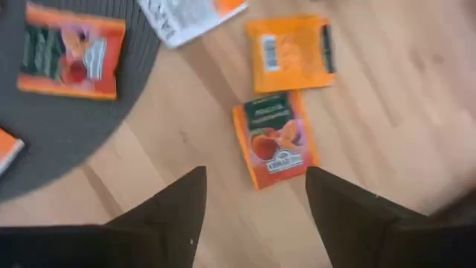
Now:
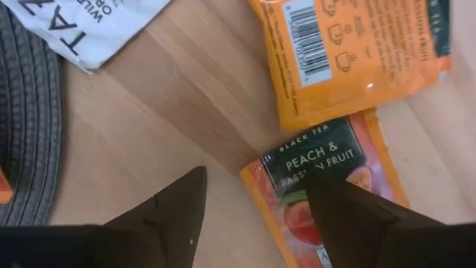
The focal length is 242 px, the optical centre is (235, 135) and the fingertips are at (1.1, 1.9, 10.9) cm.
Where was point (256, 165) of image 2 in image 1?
[240, 108]
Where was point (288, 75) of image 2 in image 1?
[261, 64]
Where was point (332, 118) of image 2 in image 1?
[278, 90]
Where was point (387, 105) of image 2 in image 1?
[305, 91]
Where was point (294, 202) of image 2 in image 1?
[256, 135]
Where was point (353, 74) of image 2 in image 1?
[289, 71]
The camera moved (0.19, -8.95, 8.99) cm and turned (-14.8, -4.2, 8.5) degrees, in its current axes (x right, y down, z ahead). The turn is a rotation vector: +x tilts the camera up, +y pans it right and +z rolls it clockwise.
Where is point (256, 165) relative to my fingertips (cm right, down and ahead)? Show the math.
In image 1: (240, 108)
Lens distortion: small
Without the rotation = (240, 108) rotated by (14.8, 4.2, -8.5) degrees = (250, 39)
Disparity in y = 39 - 165 = -126 px
Pixels from centre = 39 - 135 = -96 px
Depth = (focal length · move down - pixels from centre · move ahead) / disparity = (242 · (-8.95) - (-96) · 8.99) / (-126) = (-2165.9 - (-863.04)) / (-126) = -1302.86 / (-126) = 10.3 cm
Right of the camera = (x - centre x) · depth / focal length = (256 - 235) · 10.3 / 242 = 0.9 cm
Down from the camera = (y - centre y) · depth / focal length = (165 - 135) · 10.3 / 242 = 1.3 cm
From the fingertips = (right, down, depth) - fingertips = (0.9, 1.3, 10.3) - (1.1, 1.9, 10.9) = (-0.2, -0.6, -0.6) cm
Would the fingertips close on that exact spot? yes
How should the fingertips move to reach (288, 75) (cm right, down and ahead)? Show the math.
In image 1: (261, 64)
Lens distortion: small
Without the rotation = (261, 64) rotated by (14.8, 4.2, -8.5) degrees = (266, -17)
Disparity in y = -17 - 75 = -92 px
Pixels from centre = -17 - 135 = -152 px
Depth = (focal length · move down - pixels from centre · move ahead) / disparity = (242 · (-8.95) - (-152) · 8.99) / (-92) = (-2165.9 - (-1366.48)) / (-92) = -799.42 / (-92) = 8.7 cm
Right of the camera = (x - centre x) · depth / focal length = (288 - 235) · 8.7 / 242 = 1.9 cm
Down from the camera = (y - centre y) · depth / focal length = (75 - 135) · 8.7 / 242 = -2.2 cm
From the fingertips = (right, down, depth) - fingertips = (1.9, -2.2, 8.7) - (1.1, 1.9, 10.9) = (0.8, -4.1, -2.2) cm
Would the fingertips close on that exact spot? no
